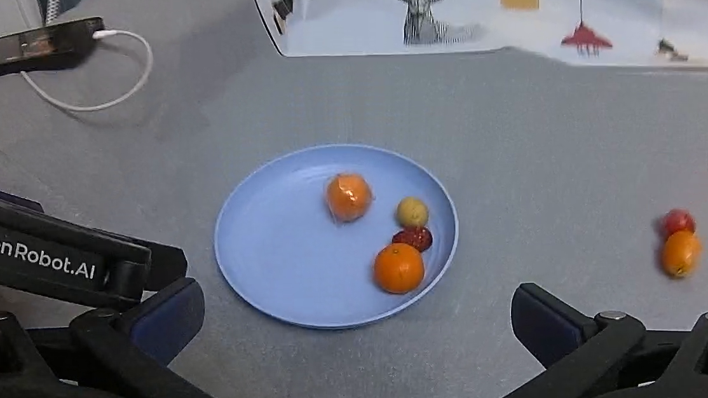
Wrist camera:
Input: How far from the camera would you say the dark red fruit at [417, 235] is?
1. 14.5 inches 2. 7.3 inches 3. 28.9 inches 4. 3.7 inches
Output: 1
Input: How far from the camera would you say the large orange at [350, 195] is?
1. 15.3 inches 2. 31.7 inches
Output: 1
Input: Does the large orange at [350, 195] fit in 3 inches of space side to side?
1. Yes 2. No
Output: 1
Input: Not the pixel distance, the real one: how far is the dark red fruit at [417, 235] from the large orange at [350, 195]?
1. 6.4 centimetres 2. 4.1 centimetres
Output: 1
